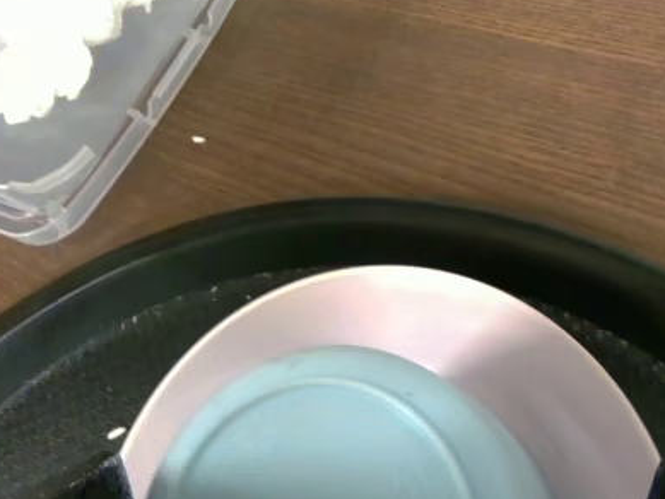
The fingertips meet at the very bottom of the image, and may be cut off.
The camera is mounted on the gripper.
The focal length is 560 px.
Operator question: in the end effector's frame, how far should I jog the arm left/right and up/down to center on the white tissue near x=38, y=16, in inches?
left by 5.9 in and up by 3.0 in

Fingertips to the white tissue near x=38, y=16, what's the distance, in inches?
10.1 in

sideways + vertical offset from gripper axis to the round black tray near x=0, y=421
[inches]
left by 5.3 in and down by 2.2 in

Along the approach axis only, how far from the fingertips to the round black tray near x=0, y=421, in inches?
3.3 in

